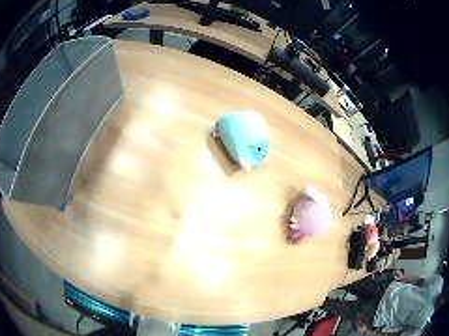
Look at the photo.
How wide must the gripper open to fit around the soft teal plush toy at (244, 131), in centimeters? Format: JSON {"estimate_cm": 12.2}
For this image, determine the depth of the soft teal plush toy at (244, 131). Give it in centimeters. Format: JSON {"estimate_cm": 26.9}
